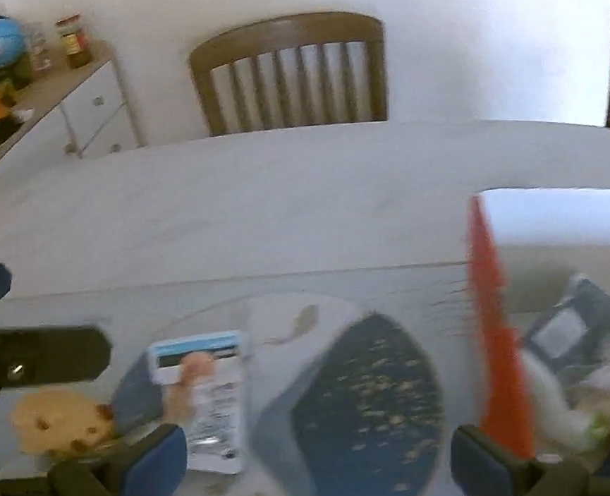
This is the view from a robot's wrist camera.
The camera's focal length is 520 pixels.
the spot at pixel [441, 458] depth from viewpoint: 29.7 centimetres.
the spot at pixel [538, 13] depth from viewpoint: 111.1 centimetres.
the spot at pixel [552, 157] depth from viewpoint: 55.8 centimetres.
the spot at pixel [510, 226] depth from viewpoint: 33.4 centimetres.
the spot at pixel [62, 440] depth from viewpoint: 31.0 centimetres.
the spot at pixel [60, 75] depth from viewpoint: 119.6 centimetres.
